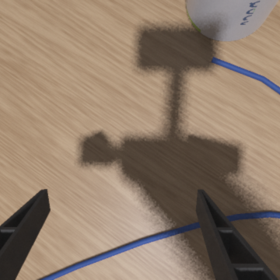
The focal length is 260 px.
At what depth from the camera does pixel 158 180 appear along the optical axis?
0.23 m

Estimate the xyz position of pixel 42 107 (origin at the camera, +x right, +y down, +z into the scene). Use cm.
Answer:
(-9.4, -3.1, 24.8)

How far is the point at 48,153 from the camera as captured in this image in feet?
0.80

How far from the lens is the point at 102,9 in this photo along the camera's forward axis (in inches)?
9.67

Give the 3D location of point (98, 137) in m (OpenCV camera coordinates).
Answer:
(-0.039, -0.003, 0.240)

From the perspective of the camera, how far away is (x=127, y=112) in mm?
237

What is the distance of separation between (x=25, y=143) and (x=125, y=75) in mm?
117

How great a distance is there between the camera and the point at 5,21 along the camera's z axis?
0.848 ft

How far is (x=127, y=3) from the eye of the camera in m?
0.24

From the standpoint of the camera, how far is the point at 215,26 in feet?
0.67

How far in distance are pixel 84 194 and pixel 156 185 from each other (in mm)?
67

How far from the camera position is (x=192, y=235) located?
224 millimetres

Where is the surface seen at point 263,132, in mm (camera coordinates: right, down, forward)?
(108, -6, 220)

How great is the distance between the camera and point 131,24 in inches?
9.49
